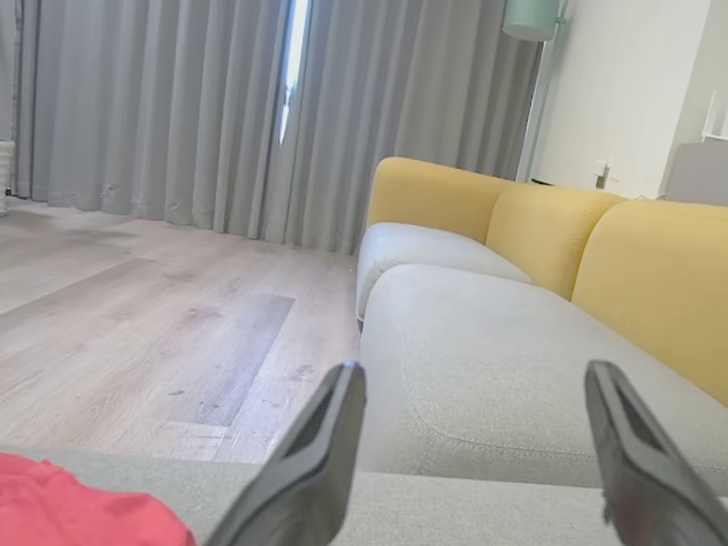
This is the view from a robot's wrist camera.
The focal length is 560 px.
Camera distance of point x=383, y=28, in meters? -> Roughly 3.552 m
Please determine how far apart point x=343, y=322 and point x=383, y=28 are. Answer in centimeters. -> Roughly 215.2 cm
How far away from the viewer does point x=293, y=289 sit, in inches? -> Roughly 101.6 in
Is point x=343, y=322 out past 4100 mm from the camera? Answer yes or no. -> No
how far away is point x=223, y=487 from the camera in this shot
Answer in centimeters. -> Roughly 38.4 cm
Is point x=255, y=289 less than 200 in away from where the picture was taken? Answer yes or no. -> Yes
